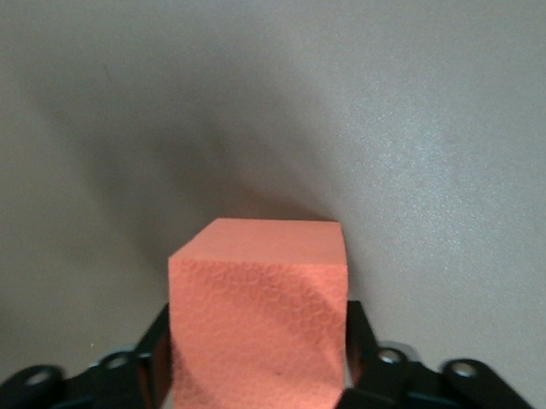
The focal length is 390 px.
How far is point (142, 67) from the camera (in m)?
0.18
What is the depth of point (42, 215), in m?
0.19
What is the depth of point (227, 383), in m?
0.12
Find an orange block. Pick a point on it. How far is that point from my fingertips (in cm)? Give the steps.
Where the fingertips would meet: at (264, 315), depth ≈ 16.4 cm
Orange block: at (259, 287), depth ≈ 12.2 cm
Forward = object depth − fingertip depth = 12.2 − 16.4 = -4.2 cm
Right of the fingertips ≈ 0.1 cm
Down from the fingertips ≈ -2.4 cm
Distance = √(forward² + right² + down²) = √((-4.2)² + 0.1² + (-2.4)²) = 4.8 cm
